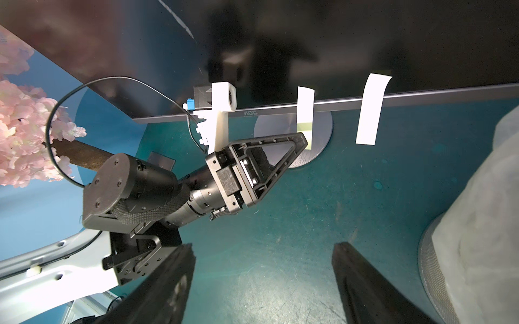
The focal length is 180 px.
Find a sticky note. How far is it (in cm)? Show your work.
Position in the image: (377, 81)
Edge pixels: (361, 106), (380, 111)
Size in the image = √((380 - 361)² + (111 - 106)²) = 20 px
Real size ≈ 2.0 cm
Distance = focal length · real size / size in the image = 180 · 2.0 / 20 = 18.0 cm
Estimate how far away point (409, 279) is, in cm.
28.5
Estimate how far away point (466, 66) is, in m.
0.16
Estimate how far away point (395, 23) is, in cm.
14.5
